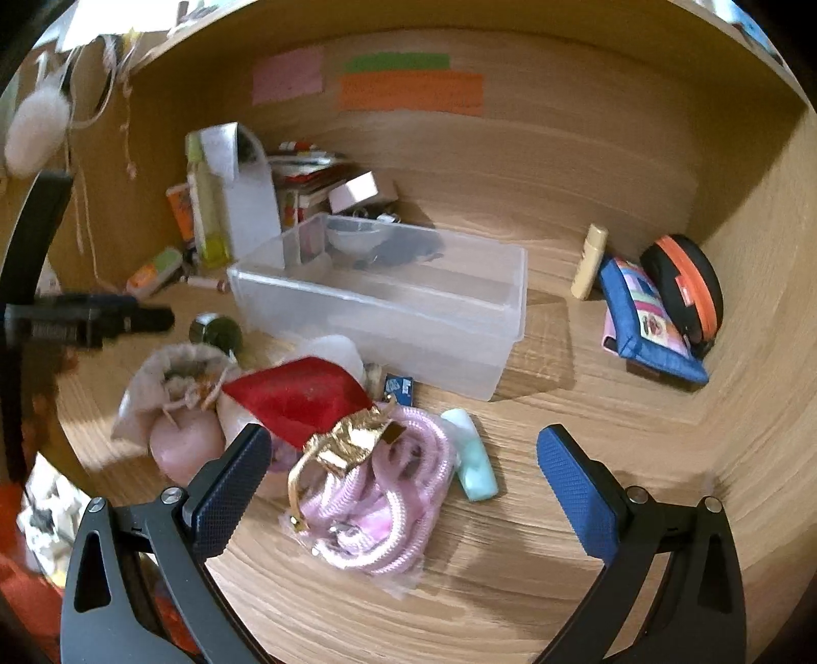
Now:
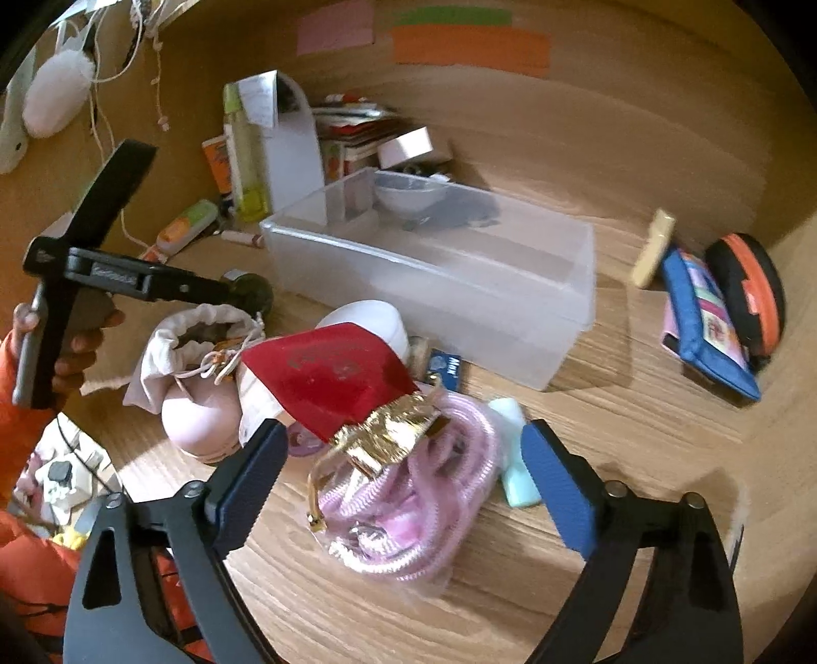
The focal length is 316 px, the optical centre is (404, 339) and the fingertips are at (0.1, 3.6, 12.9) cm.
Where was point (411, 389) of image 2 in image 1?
[370, 406]
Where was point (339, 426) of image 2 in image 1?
[310, 435]
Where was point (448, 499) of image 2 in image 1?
[412, 497]
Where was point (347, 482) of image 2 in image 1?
[322, 491]
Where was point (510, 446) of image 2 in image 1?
[464, 448]
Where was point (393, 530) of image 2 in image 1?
[367, 527]
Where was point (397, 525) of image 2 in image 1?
[370, 522]
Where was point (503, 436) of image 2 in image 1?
[456, 440]
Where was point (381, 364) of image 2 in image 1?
[342, 385]
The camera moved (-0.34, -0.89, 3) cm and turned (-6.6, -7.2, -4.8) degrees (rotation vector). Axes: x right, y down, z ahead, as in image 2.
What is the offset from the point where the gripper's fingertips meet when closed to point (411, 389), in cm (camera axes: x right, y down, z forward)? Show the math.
Match in image 1: (370, 406)
Lens distortion: small
Corrected for the turn = (370, 406) rotated by (6.6, 7.2, 4.8) degrees = (406, 367)
Parallax in y = 367 - 389 = -22 px
Pixels from centre = 367 - 339 = 28 px
Depth = (focal length * move down - pixels from centre * move ahead) / parallax = (316 * (-0.89) - 28 * 3) / (-22) = (-281.24 - 84) / (-22) = -365.24 / (-22) = 16.6 cm
Right of the camera = (x - centre x) * depth / focal length = (411 - 404) * 16.6 / 316 = 0.4 cm
Down from the camera = (y - centre y) * depth / focal length = (389 - 339) * 16.6 / 316 = 2.6 cm
From the fingertips = (right, down, depth) - fingertips = (0.4, 2.6, 16.6) - (0.1, 3.6, 12.9) = (0.3, -1.0, 3.7) cm
Would the fingertips close on that exact spot? no
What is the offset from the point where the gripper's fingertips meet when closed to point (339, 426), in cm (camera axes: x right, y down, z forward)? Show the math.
Match in image 1: (310, 435)
Lens distortion: too large to triangulate
Estimated depth ~ 12.5 cm
Right of the camera ~ -2.7 cm
Down from the camera ~ 3.6 cm
From the fingertips = (right, down, depth) - fingertips = (-2.7, 3.6, 12.5) - (0.1, 3.6, 12.9) = (-2.8, 0.0, -0.4) cm
Would the fingertips close on that exact spot? maybe
